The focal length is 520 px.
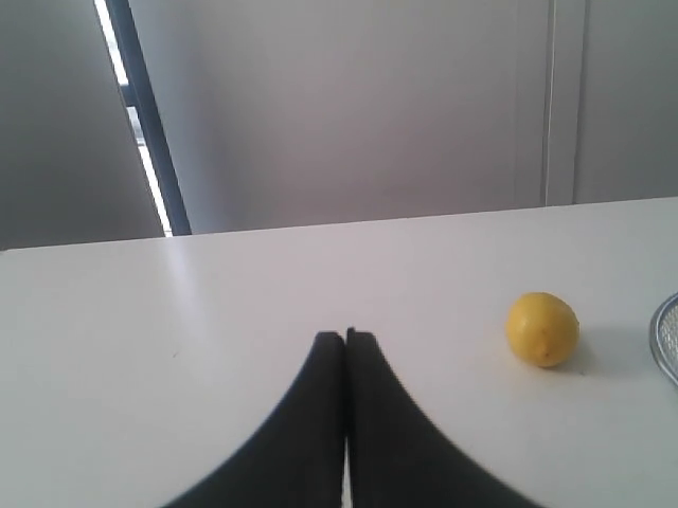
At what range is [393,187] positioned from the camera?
3.310 ft

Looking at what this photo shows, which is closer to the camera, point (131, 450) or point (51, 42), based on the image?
point (131, 450)

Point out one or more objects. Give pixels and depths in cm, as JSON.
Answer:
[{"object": "lemon", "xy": [542, 329], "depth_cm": 39.9}]

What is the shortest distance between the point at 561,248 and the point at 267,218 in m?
0.60

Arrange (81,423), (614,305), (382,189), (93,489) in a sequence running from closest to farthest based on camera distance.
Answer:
(93,489), (81,423), (614,305), (382,189)

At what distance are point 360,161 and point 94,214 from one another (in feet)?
1.77

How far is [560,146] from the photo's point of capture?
0.95m

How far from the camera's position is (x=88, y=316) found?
1.975 ft

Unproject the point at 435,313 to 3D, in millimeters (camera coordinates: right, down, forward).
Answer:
(98, 83, 516)

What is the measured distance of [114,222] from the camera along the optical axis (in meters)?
1.05

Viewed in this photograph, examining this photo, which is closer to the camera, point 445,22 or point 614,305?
point 614,305

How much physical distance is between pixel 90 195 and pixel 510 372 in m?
0.89

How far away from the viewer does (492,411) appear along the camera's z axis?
1.276 feet

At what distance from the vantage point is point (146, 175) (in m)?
1.01

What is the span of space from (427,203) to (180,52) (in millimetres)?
533

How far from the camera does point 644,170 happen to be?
3.134ft

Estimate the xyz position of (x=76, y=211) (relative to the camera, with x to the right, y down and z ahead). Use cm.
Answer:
(-51.8, -3.9, 104.6)

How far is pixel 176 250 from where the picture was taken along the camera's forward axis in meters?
0.76
